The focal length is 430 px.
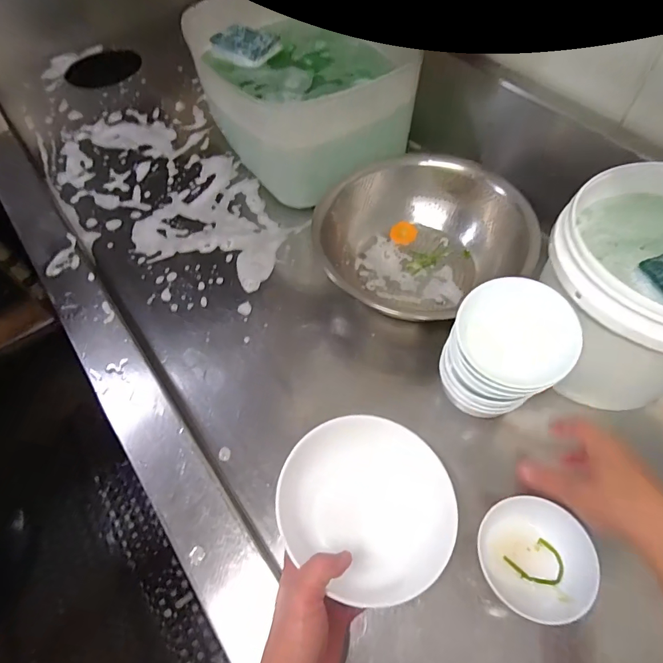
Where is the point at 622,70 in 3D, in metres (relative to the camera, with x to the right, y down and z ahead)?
(0.359, -0.322, 0.530)

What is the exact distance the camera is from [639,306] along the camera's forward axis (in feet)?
1.241

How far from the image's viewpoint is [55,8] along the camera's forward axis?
1088 mm

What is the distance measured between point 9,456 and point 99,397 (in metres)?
1.074

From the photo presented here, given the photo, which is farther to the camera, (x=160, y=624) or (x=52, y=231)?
(x=160, y=624)

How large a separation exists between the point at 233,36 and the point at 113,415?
0.659 m

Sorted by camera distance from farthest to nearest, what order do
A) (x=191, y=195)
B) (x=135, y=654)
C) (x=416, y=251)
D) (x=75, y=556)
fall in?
(x=75, y=556)
(x=135, y=654)
(x=191, y=195)
(x=416, y=251)

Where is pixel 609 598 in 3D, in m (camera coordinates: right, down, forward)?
(0.266, 0.256, 0.412)

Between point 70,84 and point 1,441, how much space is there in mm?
1052

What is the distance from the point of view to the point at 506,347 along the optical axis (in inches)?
16.67

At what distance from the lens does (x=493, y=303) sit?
427mm

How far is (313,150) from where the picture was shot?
0.693 meters

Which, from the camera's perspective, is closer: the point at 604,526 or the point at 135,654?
the point at 604,526

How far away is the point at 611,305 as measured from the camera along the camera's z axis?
393mm

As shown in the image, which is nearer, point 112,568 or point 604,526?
point 604,526

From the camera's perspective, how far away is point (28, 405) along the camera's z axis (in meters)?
1.367

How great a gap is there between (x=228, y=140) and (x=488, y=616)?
805mm

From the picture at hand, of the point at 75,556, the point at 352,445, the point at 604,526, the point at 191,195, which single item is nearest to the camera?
the point at 604,526

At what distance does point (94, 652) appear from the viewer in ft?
3.624

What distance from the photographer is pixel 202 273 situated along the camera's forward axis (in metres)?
0.668

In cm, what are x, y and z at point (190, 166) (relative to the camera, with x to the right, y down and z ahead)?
(-26.3, -30.7, 79.8)

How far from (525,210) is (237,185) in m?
0.482

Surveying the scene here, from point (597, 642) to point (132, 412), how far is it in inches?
21.65
